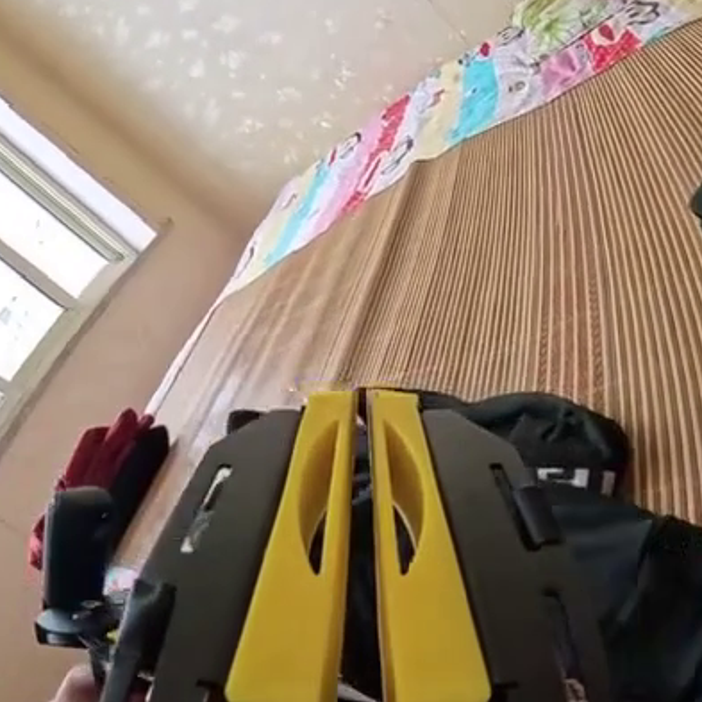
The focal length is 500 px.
The distance from the camera to the surface at (x=627, y=47) is 0.72 m.
In the depth comparison of the surface at (x=436, y=218) and the surface at (x=129, y=334), the closer one is the surface at (x=436, y=218).
The vector from the surface at (x=2, y=570) to the surface at (x=442, y=370) has a length of 1.55 m.
The surface at (x=442, y=370) has a depth from the camera of 0.51 m.
The surface at (x=2, y=570) has a depth from the camera of 1.25 m.
Out of the surface at (x=633, y=0) and the surface at (x=636, y=347), the one further from the camera is the surface at (x=633, y=0).
From the surface at (x=636, y=347) to the surface at (x=633, y=0) it is 1.00 m.
